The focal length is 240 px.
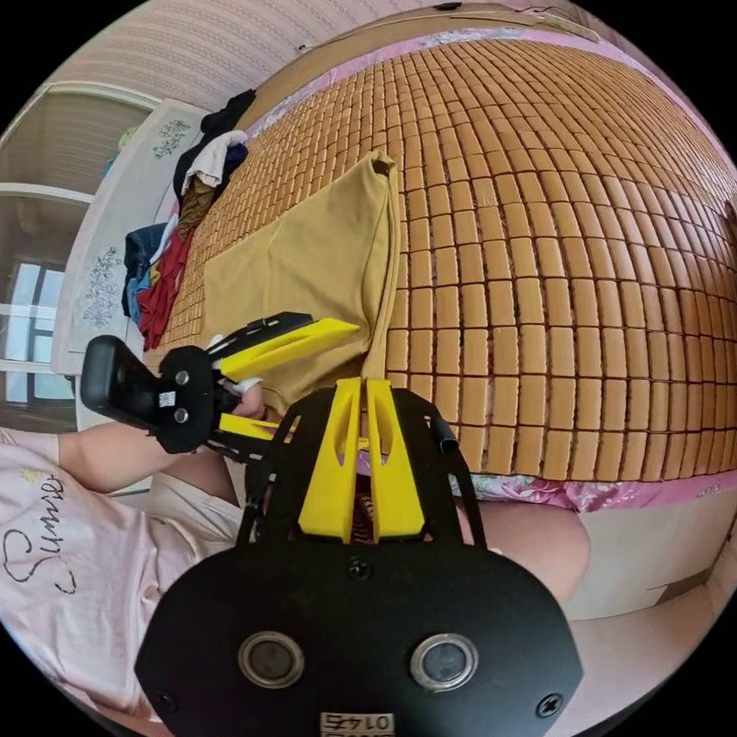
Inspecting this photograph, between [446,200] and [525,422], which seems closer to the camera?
[525,422]

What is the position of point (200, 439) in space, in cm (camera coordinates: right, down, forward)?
(-11.2, 4.6, 13.4)

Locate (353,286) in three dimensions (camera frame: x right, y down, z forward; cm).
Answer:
(-1.5, -7.9, 22.7)

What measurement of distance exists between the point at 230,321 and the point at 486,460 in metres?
0.389

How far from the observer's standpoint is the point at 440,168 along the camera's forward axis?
7.48 inches

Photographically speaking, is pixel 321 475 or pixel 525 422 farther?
pixel 525 422

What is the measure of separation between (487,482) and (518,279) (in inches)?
6.22

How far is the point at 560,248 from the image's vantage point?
138 mm

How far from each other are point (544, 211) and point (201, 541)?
0.539m

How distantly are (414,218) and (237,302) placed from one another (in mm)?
289

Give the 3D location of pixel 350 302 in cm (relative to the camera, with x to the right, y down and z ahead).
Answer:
(-1.7, -6.4, 22.7)

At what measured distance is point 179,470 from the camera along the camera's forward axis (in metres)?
0.351

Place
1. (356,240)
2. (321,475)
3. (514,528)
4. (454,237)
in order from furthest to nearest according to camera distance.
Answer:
(356,240)
(454,237)
(514,528)
(321,475)

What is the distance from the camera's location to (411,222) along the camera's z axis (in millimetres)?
204

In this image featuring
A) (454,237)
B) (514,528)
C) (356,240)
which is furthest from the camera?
(356,240)

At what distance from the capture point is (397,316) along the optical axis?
8.07 inches

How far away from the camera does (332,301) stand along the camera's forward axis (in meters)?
0.239

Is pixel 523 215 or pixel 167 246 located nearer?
pixel 523 215

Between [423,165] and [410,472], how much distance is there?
283 millimetres

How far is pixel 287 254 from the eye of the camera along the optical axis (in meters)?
0.288

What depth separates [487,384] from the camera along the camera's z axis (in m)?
0.165

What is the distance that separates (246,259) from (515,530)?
48.2cm

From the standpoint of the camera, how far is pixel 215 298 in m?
0.387
